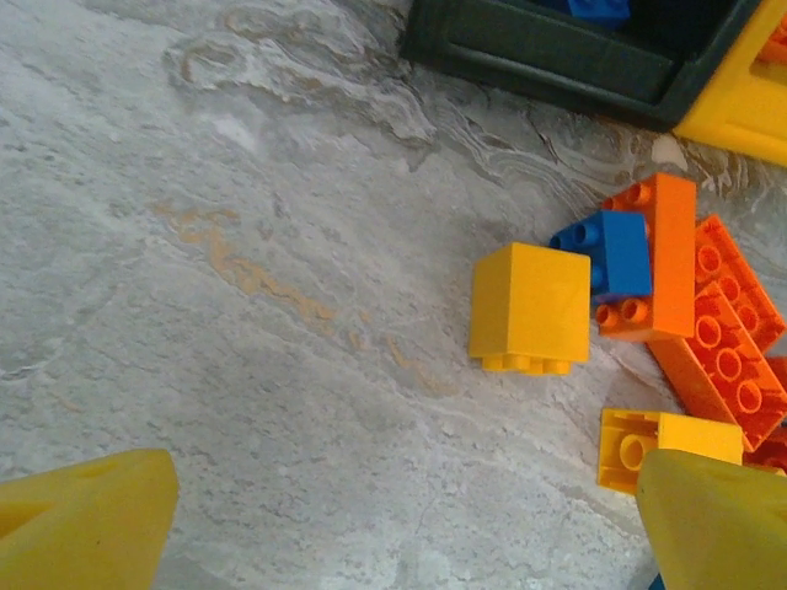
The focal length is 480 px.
(1) Moving the blue brick seen at (612, 236) away from the photo's centre by pushing: which side is the pusher on, left or right?
Solution: Left
(2) If a waterline drawn on the image rose steadily from its bottom edge, which of the blue brick seen at (612, 236) or the long orange brick seen at (722, 380) would it reach last?
Solution: The blue brick
(3) If the camera swivels sideways, in which direction, left or right, is the blue brick seen at (612, 236) lost before it is ever centred?
Solution: Left
